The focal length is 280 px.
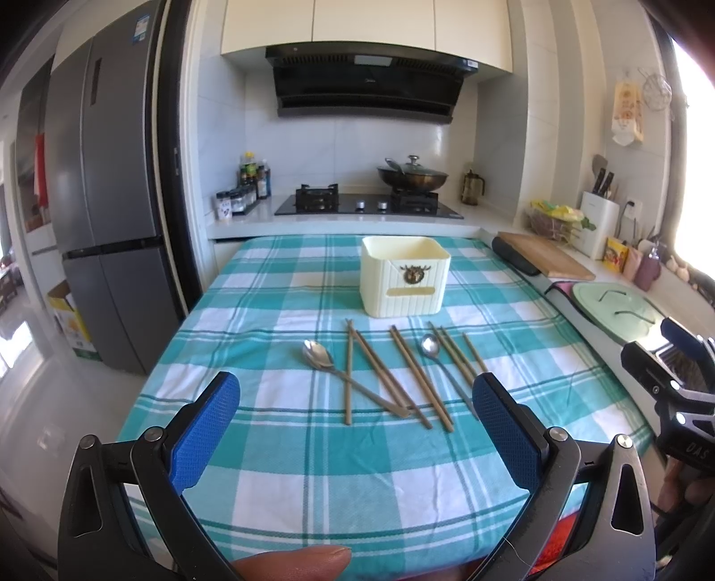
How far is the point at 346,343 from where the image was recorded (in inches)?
18.51

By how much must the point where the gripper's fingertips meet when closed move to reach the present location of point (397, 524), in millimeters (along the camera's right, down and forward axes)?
(44, 199, 78)

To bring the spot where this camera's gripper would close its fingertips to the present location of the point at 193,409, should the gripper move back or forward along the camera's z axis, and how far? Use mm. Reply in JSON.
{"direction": "back", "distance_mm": 54}

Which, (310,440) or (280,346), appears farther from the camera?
(280,346)

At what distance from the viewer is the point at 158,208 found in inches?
30.03

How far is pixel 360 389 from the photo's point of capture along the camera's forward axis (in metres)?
0.38

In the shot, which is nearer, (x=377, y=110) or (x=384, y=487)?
(x=384, y=487)

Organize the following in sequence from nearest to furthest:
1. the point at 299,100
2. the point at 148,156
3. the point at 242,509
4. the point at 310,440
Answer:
the point at 242,509 → the point at 310,440 → the point at 148,156 → the point at 299,100

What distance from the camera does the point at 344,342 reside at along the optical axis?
47.3cm

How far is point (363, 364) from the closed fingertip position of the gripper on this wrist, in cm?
30.6

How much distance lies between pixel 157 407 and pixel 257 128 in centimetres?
138.1

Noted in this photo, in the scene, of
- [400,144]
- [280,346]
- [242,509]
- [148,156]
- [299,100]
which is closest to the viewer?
[242,509]

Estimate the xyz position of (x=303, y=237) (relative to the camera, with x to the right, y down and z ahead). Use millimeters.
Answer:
(-174, -196, 908)

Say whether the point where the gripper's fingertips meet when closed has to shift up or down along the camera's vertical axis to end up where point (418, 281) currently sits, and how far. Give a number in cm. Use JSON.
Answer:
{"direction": "up", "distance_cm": 6.1}

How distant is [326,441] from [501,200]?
1259 millimetres

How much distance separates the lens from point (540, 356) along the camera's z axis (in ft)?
1.40

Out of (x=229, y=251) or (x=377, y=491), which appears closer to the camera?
(x=377, y=491)

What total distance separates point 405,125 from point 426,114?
5.82 inches

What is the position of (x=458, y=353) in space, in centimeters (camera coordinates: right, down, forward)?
(17.8, 9.9, 44.5)

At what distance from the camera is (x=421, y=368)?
41.8 cm

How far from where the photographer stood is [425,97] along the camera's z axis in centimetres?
103.8

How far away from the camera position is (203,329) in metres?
0.48

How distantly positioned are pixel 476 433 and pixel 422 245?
0.41 m

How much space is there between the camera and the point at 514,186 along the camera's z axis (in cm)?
99.7

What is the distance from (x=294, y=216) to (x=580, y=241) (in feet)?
3.67

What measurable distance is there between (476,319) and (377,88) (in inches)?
44.04

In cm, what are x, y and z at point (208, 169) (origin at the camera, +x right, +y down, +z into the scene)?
(-54.7, -47.4, 85.0)
